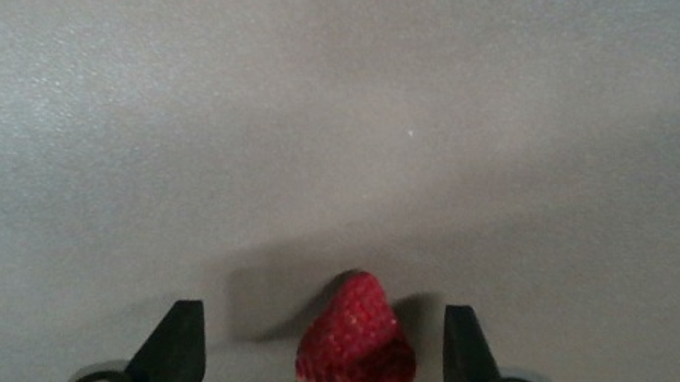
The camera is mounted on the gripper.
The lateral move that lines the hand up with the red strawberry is 0.9 cm right.
